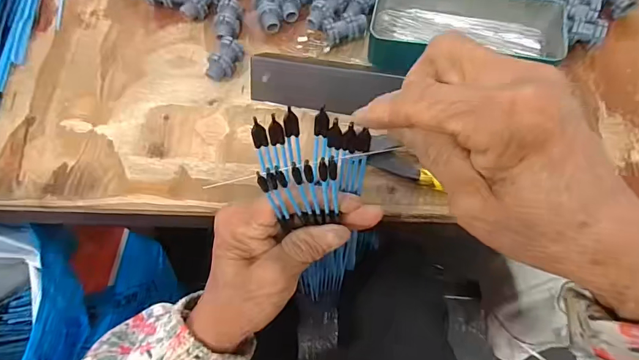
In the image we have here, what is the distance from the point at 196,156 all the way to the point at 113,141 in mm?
74

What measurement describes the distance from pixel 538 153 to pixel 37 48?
44.2 cm

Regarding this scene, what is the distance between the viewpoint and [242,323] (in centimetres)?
24.0

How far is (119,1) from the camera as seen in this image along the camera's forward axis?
40.4 centimetres

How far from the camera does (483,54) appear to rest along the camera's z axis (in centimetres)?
16.3

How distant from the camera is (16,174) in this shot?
1.087 feet

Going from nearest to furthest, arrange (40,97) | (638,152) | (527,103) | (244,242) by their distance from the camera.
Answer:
(527,103) < (244,242) < (638,152) < (40,97)

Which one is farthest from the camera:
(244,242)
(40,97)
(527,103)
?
(40,97)

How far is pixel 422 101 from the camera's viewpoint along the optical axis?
0.523 ft

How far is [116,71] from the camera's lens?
0.369 m

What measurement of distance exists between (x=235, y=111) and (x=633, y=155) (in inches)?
12.66

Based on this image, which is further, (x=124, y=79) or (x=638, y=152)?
(x=124, y=79)

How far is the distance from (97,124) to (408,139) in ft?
0.939

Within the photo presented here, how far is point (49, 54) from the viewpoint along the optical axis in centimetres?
38.3

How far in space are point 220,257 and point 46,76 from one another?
273 mm

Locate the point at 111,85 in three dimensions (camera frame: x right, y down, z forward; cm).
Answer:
(-19.0, -8.6, 36.3)

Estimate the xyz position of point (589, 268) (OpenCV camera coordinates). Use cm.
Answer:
(10.3, 3.4, 15.2)

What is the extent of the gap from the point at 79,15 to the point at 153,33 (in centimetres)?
8.5

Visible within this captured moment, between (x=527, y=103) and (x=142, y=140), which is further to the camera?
(x=142, y=140)

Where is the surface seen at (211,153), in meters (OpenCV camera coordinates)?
(-0.090, -0.022, 0.332)

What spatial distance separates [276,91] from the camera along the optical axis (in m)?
0.342

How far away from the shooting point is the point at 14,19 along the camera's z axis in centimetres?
38.9

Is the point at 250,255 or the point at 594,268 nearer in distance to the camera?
the point at 594,268
